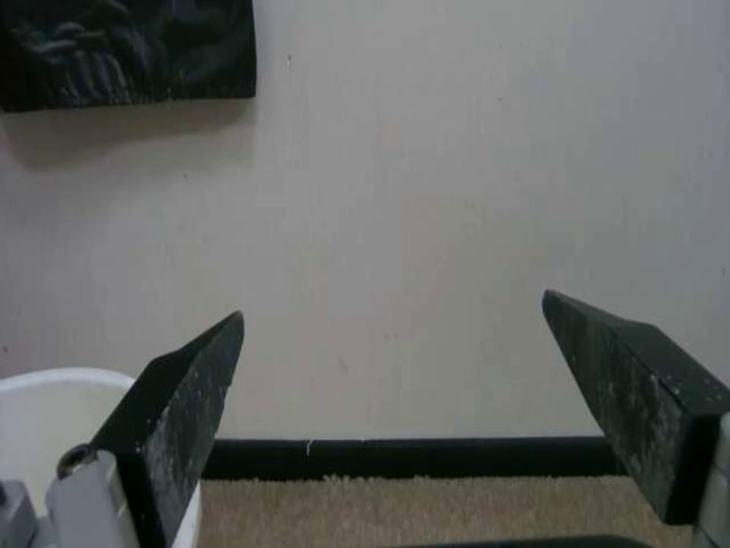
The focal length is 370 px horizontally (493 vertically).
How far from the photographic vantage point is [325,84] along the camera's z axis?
1.429ft

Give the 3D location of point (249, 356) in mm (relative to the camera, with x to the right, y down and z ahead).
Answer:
(-175, 91, 556)

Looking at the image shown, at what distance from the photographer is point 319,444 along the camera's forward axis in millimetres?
614

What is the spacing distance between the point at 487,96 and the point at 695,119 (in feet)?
0.906

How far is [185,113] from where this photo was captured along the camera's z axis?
1.432 ft

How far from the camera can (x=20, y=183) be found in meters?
0.457

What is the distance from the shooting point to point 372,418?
60.8 centimetres

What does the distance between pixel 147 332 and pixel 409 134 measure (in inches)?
16.86

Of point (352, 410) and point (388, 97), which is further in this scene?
point (352, 410)

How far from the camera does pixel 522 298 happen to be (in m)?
0.545

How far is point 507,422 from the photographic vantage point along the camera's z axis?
0.624 meters

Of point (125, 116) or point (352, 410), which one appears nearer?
point (125, 116)

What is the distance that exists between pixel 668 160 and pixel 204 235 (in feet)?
2.042

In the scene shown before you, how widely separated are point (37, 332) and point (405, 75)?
58.4 centimetres

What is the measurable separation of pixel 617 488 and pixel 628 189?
1.182 feet

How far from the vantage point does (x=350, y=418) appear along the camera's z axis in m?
0.606

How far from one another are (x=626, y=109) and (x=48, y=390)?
2.189 feet

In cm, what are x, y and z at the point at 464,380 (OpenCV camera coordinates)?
(15.8, 12.5, 59.0)

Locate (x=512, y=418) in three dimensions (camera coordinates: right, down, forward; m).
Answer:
(0.248, 0.182, 0.622)

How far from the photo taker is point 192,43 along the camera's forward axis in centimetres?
38.3
